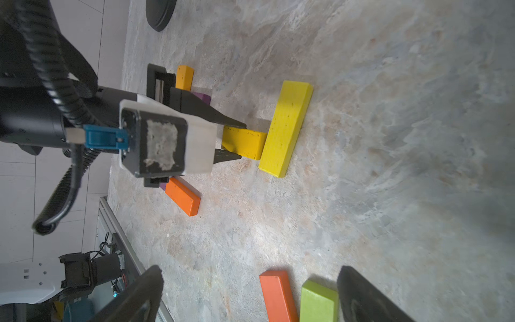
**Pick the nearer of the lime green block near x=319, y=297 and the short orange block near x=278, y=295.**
The lime green block near x=319, y=297 and the short orange block near x=278, y=295 differ in depth, and the closer of them is the lime green block.

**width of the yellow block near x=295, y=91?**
The yellow block near x=295, y=91 is approximately 3.1 cm in width.

